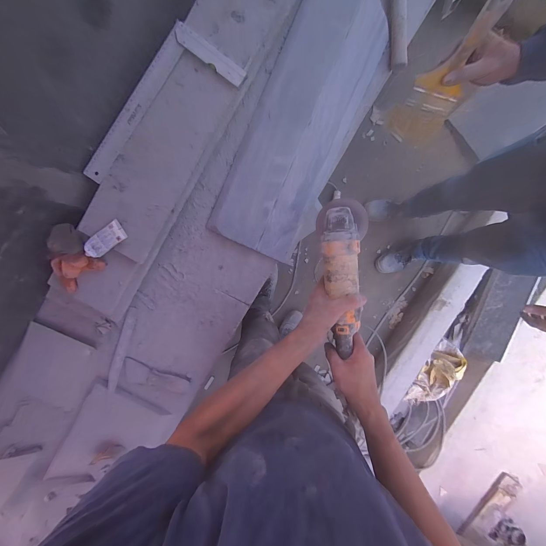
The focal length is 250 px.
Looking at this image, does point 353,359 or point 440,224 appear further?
point 440,224

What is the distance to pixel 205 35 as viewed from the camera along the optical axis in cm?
49.1

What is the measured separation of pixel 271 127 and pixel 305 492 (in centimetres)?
63.5

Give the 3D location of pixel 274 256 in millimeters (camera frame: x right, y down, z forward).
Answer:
(5, -41, 596)

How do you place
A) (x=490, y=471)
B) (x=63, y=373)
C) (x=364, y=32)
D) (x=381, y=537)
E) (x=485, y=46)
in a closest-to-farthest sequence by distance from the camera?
(x=381, y=537) < (x=485, y=46) < (x=364, y=32) < (x=63, y=373) < (x=490, y=471)

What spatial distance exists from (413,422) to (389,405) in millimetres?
315

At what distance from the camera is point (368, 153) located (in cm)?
137.8

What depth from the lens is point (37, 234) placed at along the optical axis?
0.491 m

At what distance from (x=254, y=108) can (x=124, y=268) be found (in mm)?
471

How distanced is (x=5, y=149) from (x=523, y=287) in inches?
74.25

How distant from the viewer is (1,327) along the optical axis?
0.554 m

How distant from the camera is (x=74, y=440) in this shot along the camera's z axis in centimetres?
64.0

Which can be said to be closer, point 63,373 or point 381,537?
point 381,537

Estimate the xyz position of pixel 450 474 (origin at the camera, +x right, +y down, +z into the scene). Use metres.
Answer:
(0.922, 1.044, 1.275)

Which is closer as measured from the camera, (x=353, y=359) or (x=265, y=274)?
(x=353, y=359)

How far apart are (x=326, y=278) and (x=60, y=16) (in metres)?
0.560

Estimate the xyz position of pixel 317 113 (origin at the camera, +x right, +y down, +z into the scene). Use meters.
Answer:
(0.102, -0.363, 0.559)

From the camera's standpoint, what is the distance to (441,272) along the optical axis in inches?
49.73

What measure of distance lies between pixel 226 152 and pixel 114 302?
1.410 feet

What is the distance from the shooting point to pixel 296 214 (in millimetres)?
574

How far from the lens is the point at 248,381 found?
0.388m

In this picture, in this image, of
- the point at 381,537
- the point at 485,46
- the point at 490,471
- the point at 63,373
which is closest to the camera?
the point at 381,537

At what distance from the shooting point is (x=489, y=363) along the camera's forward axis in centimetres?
124.9
